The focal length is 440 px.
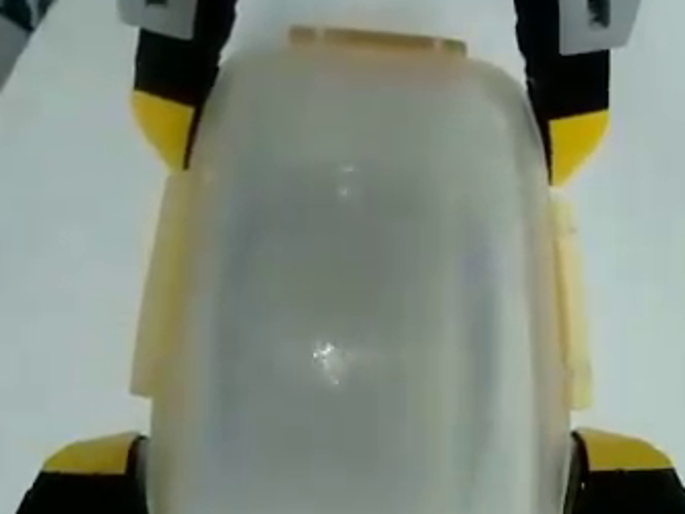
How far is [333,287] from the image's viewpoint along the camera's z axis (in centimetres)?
11.9

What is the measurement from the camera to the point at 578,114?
0.357 ft

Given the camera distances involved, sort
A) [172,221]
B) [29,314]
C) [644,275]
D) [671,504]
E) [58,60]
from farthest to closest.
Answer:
[58,60] → [644,275] → [29,314] → [172,221] → [671,504]

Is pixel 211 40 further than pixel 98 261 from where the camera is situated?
No

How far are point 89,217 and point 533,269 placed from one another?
0.640 feet

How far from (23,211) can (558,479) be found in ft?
0.867

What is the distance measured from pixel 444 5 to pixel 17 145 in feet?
0.931

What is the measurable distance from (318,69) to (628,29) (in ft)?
0.337

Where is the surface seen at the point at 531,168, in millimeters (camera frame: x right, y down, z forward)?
(66, -31, 141)

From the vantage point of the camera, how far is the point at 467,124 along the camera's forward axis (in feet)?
0.463

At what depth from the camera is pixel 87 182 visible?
0.639 feet

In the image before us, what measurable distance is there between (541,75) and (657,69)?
25.6cm

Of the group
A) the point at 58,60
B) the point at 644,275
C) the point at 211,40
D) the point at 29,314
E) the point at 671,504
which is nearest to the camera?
the point at 671,504

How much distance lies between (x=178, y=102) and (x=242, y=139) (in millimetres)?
24

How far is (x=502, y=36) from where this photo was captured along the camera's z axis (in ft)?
0.792

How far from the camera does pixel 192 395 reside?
0.365 ft

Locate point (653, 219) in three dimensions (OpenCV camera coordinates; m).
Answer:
(0.178, -0.019, 0.205)

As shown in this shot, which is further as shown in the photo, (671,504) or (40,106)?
(40,106)

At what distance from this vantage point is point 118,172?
0.647 feet

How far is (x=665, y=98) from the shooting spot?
0.786 feet

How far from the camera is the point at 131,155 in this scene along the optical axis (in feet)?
0.657

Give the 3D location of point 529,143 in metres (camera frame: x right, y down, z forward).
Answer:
(0.066, -0.040, 0.142)

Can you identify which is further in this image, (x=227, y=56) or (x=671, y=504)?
(x=227, y=56)
